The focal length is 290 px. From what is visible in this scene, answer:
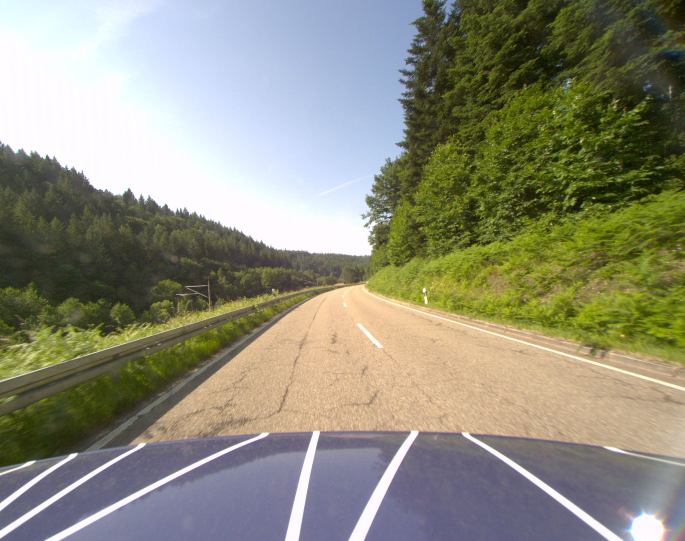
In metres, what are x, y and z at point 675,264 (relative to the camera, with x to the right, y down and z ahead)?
(6.38, -0.09, 6.25)

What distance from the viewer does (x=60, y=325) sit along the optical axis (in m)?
66.0

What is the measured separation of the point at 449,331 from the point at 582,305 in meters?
3.61

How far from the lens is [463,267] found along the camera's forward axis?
1562 cm

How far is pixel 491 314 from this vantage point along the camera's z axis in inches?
393

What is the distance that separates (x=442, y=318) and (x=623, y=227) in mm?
6698

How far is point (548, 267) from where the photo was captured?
10493 millimetres

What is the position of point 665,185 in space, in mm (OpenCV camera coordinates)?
(10826, -2829, 11063)

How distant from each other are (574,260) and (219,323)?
990cm

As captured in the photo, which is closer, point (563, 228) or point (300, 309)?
point (563, 228)

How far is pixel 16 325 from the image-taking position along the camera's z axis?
6092 cm

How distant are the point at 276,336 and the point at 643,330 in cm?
835

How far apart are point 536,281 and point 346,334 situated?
6.20 metres

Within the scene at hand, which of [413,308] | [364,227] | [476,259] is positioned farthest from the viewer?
[364,227]

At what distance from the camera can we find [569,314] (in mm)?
7674

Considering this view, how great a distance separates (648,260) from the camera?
769 cm

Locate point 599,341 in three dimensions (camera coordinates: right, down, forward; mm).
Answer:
(5177, 1463, 6335)

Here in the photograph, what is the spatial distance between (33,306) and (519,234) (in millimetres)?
99917

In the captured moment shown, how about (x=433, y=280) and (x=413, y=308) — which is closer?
(x=413, y=308)

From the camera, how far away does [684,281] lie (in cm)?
632

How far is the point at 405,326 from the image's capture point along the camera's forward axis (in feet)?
38.5

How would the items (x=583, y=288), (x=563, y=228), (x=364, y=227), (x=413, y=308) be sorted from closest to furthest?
(x=583, y=288), (x=563, y=228), (x=413, y=308), (x=364, y=227)
